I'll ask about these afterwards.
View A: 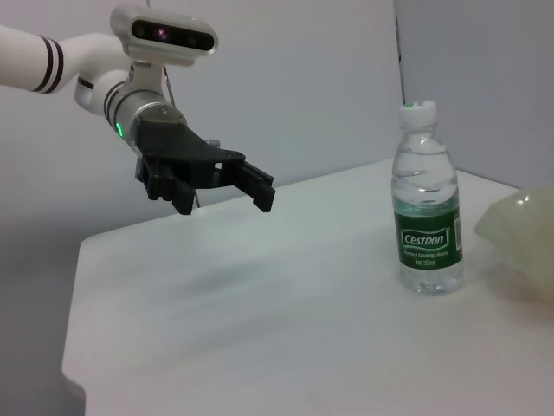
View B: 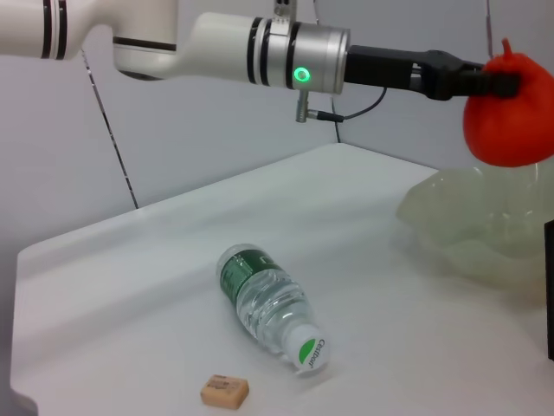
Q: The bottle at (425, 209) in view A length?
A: 7.2 inches
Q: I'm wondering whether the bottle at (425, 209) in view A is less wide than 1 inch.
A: no
